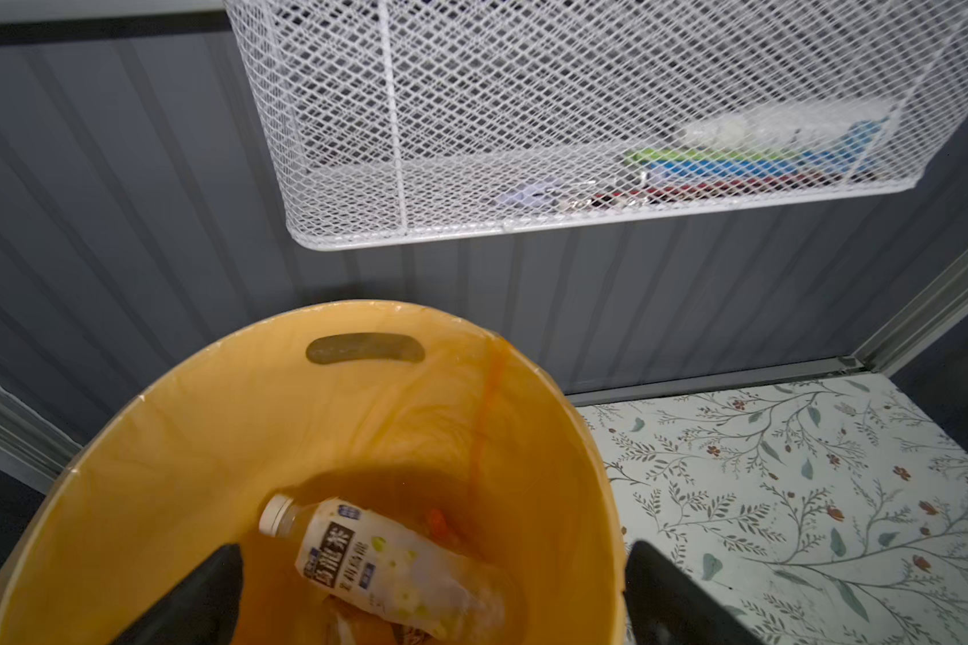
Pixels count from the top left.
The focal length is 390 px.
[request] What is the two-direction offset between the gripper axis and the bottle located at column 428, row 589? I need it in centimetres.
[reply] left 0.1 centimetres, then down 18.4 centimetres
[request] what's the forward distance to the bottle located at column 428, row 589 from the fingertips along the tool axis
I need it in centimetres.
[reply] 11.0 centimetres
